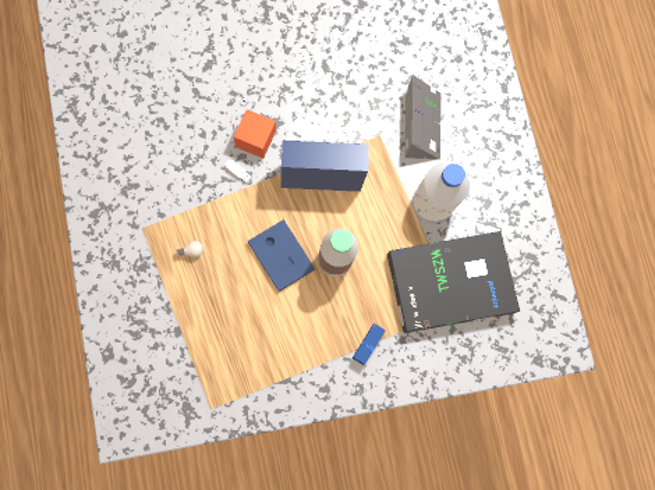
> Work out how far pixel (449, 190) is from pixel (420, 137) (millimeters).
139
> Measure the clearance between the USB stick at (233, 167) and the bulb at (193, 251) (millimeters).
118
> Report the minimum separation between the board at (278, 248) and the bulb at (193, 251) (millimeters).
68
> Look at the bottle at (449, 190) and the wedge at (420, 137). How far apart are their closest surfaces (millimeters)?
39
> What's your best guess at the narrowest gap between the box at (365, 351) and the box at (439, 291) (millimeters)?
28
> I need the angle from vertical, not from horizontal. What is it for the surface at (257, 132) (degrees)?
90
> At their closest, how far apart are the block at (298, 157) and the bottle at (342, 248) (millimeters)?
83
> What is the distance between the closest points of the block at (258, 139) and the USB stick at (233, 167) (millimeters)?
23
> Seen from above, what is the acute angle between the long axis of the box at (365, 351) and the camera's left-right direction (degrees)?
58
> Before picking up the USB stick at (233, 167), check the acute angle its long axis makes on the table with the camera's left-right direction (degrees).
39
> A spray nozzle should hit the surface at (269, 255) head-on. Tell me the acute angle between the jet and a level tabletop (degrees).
89
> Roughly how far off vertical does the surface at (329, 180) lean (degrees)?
0
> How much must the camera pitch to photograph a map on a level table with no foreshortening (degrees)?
12
